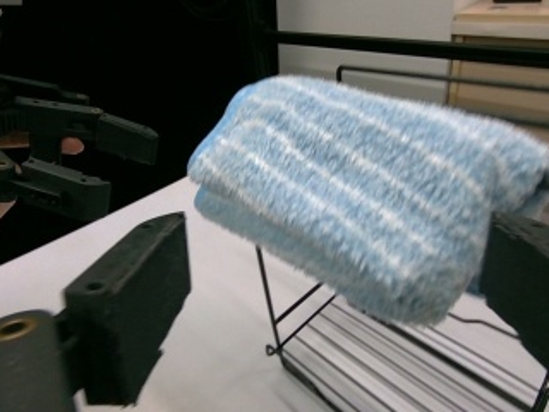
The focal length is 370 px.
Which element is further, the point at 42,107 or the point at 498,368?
the point at 498,368

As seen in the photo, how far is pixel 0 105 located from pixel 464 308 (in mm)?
443

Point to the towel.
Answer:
(357, 198)

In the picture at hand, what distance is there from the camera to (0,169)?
193 millimetres

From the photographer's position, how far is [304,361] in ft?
1.22

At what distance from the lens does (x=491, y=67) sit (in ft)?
3.96

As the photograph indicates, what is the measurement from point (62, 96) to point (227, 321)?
27.8 cm

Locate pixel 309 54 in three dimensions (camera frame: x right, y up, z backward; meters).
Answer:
(0.164, 0.698, -1.702)

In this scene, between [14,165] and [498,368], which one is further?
[498,368]

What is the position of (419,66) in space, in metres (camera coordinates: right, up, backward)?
(0.542, 0.523, -1.352)

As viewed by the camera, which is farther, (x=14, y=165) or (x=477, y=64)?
(x=477, y=64)

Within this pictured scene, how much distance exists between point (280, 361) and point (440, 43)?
3.209 feet

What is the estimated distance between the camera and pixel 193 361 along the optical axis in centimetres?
39.1

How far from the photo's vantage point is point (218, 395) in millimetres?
355

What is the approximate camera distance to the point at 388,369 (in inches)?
13.73

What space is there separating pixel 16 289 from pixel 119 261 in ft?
1.84

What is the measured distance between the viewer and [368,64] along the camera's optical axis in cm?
149.6

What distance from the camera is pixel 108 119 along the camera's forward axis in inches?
10.19
